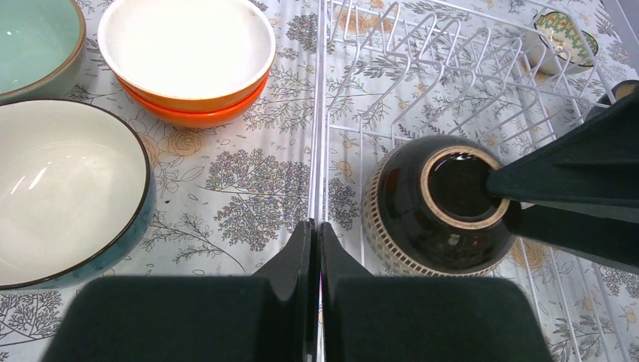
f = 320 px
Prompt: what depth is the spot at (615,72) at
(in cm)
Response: Approx. 49.1 centimeters.

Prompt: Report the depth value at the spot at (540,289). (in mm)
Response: Approx. 300 millimeters.

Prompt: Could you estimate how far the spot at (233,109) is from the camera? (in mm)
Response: Approx. 235 millimeters.

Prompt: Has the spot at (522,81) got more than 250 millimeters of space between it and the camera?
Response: Yes.

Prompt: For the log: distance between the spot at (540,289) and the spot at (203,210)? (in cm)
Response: Approx. 31.2 centimeters.

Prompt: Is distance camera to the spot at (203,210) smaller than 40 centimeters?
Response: Yes.

